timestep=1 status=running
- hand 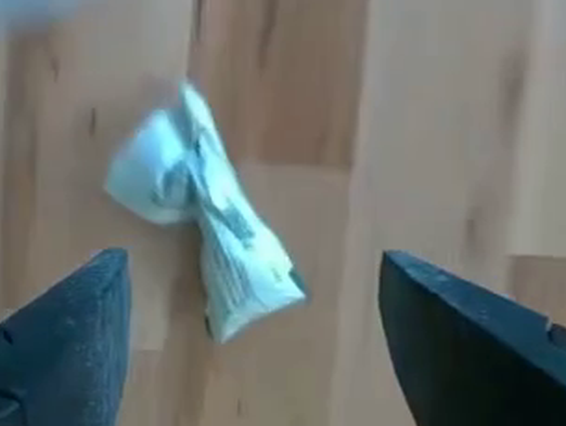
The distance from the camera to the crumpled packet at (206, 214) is 0.143 m.
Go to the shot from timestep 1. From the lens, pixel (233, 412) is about 0.161 m away.
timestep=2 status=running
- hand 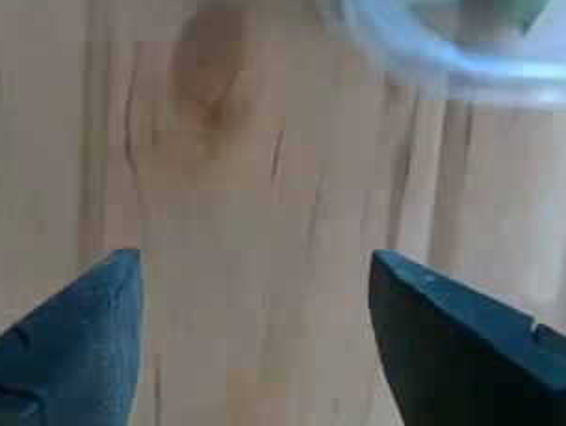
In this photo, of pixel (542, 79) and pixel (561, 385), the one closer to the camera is pixel (561, 385).
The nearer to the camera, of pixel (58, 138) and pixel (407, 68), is pixel (58, 138).
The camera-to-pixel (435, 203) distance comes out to 0.170 m.
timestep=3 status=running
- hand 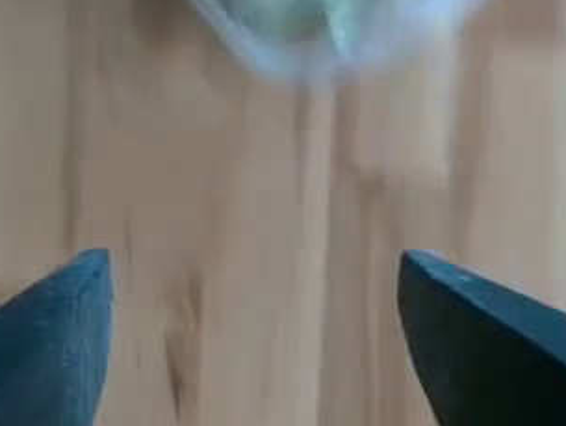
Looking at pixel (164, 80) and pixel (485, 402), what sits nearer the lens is pixel (485, 402).
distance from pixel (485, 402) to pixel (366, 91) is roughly 0.150 m
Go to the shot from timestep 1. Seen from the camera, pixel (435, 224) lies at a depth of 0.166 m.
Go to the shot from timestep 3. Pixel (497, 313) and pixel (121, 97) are 0.153 m apart.
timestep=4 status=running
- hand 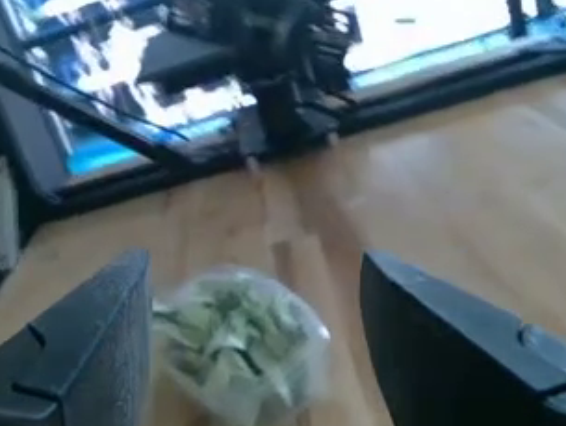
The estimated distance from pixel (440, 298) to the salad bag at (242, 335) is 0.309 m.
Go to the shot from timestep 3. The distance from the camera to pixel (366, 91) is 0.219 m.
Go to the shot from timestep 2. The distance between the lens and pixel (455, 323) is 0.081 m.
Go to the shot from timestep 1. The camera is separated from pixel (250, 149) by 0.153 m.
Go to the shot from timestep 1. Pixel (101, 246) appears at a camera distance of 0.149 m.
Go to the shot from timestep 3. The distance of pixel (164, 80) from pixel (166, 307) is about 0.080 m.
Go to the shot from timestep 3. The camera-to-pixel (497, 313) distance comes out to 0.084 m.
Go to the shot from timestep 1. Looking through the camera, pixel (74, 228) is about 0.147 m away.
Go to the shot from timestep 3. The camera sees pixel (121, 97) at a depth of 0.201 m.
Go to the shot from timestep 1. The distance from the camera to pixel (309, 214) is 0.159 m.
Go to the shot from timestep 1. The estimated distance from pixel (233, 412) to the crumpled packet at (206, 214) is 0.055 m.
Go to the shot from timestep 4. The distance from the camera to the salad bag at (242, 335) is 0.386 m.
